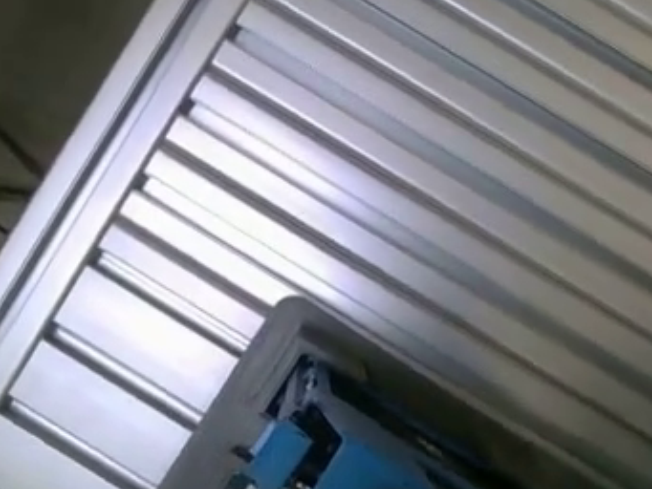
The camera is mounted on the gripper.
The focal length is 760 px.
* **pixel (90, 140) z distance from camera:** 34.0 centimeters.
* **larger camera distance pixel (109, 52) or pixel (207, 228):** Pixel (109, 52).
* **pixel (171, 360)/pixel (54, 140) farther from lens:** Pixel (54, 140).
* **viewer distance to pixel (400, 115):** 34.0 centimeters.
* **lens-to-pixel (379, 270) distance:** 33.8 centimeters.
